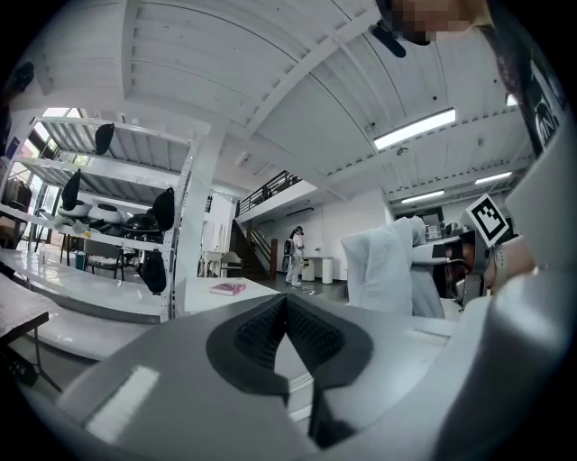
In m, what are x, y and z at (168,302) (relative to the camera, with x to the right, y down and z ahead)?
(-0.836, 0.517, 0.706)

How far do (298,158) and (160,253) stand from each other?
2.656 m

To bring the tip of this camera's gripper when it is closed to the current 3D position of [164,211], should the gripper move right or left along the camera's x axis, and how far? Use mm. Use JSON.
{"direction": "left", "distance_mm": 784}

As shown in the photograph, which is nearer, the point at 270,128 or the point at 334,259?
the point at 270,128

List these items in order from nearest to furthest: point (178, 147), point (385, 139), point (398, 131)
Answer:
1. point (178, 147)
2. point (398, 131)
3. point (385, 139)

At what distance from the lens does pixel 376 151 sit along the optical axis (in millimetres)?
2099

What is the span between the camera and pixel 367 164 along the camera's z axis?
7.677ft

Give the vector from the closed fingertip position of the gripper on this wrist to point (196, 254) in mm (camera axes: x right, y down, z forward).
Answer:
(-919, 202, 1095)

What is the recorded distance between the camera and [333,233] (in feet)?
13.517

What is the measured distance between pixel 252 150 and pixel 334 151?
4.887 ft

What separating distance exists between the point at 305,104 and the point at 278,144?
875 millimetres

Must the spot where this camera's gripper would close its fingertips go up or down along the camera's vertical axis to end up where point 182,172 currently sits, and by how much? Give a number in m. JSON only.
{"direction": "up", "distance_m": 0.472}

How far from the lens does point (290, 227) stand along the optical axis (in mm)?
5448

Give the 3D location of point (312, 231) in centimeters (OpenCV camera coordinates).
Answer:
(88.7, 10.0, 470.0)

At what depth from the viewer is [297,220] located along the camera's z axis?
5249 millimetres

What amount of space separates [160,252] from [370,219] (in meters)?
4.098

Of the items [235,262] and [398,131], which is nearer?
[398,131]

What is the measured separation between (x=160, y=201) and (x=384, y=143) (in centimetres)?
248.8

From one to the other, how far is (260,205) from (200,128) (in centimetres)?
393.0

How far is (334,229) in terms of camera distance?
4129 millimetres

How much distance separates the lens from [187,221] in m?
1.187

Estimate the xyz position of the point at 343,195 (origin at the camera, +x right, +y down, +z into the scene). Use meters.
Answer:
(1.577, -0.938, 3.613)

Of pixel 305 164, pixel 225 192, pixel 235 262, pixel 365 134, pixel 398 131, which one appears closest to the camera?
pixel 398 131

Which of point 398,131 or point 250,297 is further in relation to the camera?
point 398,131

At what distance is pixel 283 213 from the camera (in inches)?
213.44

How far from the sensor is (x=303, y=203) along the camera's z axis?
472.2 cm

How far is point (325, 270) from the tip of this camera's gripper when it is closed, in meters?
4.021
